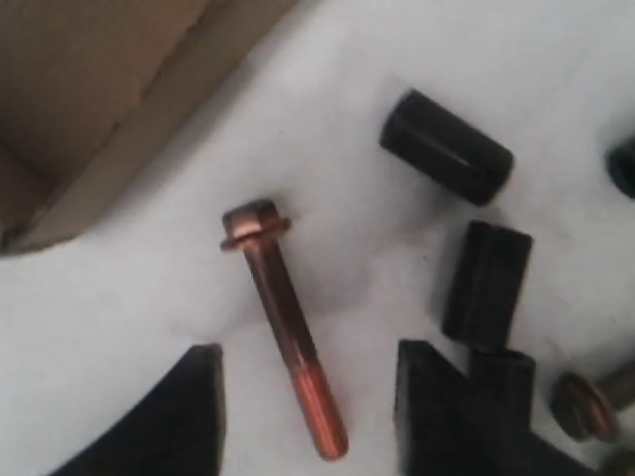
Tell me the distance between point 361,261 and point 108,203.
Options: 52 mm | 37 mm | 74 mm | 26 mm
74 mm
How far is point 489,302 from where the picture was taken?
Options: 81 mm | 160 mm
160 mm
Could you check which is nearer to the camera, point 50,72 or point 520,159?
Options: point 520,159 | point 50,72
point 50,72
